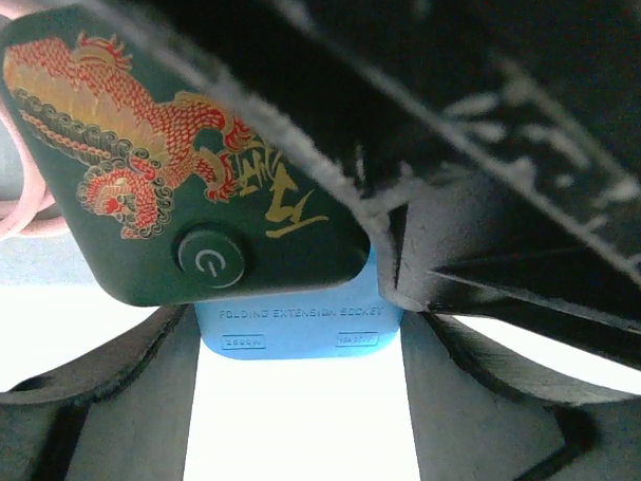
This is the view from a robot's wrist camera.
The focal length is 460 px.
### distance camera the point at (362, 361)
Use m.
0.22 m

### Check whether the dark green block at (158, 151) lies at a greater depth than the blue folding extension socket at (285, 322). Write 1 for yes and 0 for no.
0

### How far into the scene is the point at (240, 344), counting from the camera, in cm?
14 cm

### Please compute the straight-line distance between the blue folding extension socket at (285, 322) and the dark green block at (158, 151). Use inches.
3 in

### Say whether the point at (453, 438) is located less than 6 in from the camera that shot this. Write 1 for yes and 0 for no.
1

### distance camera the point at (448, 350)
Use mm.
92 mm

